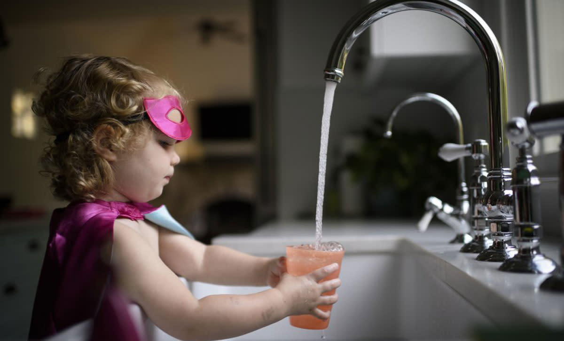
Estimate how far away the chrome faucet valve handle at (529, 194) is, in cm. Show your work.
Edge pixels: (523, 117), (515, 273)
Real size ≈ 20.1 cm
Apparent size = √((523 − 515)² + (273 − 117)²) = 156 px
Focal length ≈ 440 px
Depth = focal length × real size / apparent size = 440 × 20.1 / 156 = 56.7 cm
